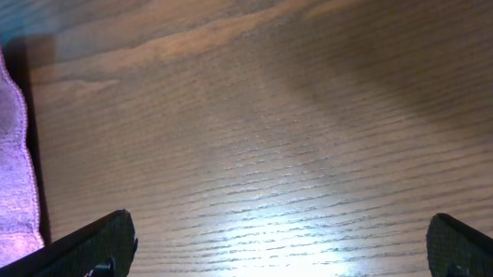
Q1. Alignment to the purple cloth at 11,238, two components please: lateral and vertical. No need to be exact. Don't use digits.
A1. twenty-one centimetres left, eleven centimetres down

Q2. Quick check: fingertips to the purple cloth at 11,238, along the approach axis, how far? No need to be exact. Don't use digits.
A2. eleven centimetres

